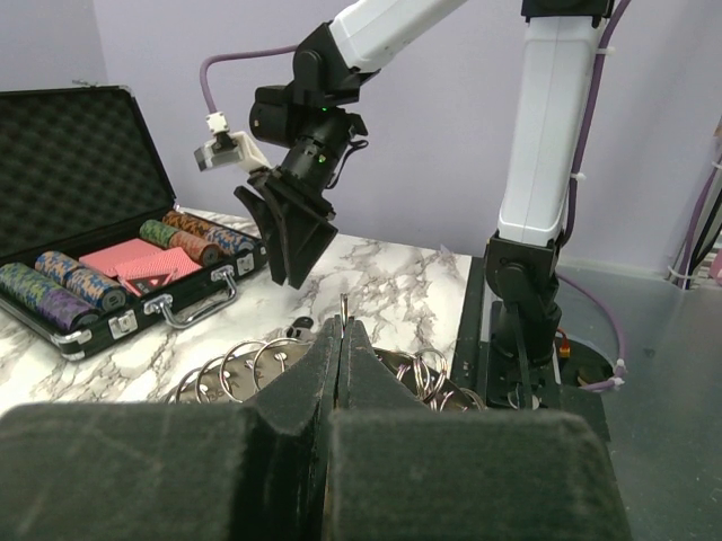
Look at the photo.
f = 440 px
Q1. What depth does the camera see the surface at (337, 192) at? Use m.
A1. 0.808

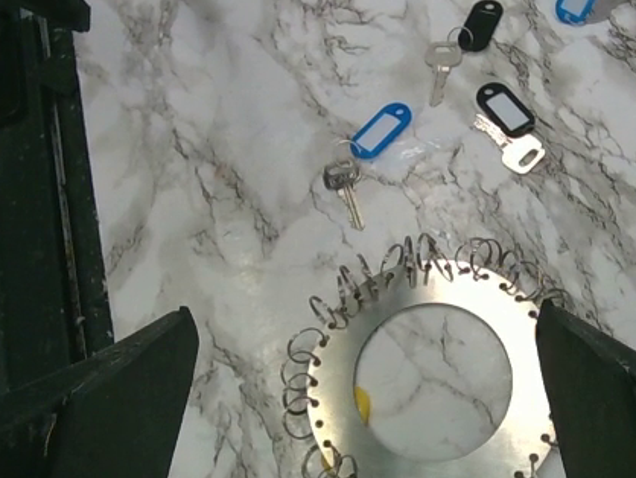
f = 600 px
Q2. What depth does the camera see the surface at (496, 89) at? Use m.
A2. 0.382

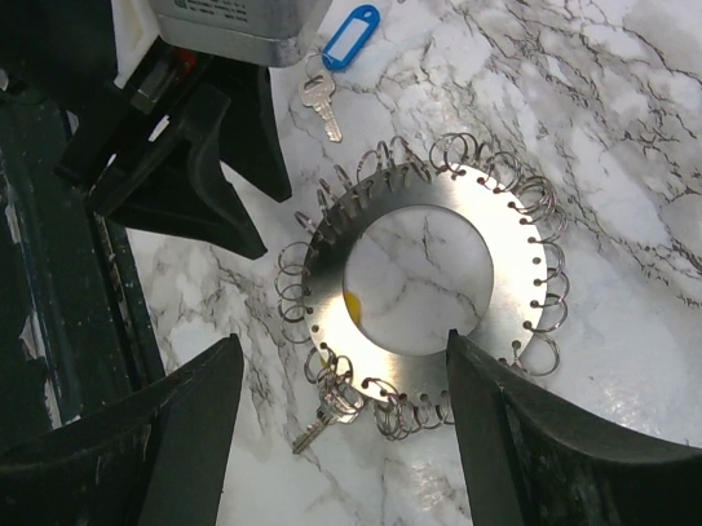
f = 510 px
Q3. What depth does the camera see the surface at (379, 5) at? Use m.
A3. 0.332

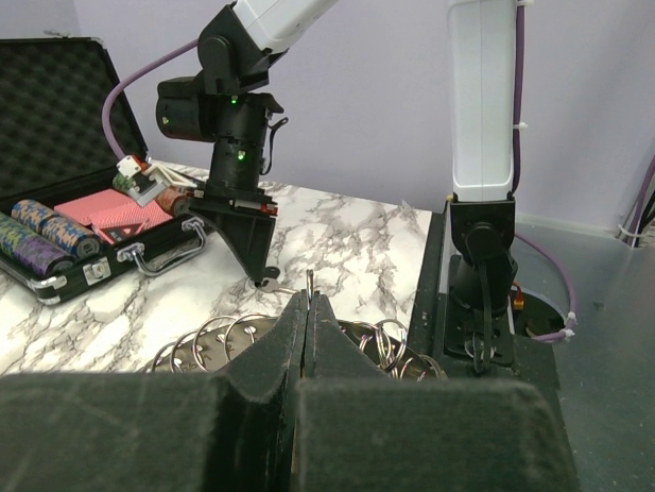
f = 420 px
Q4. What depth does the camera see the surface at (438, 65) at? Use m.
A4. 0.661

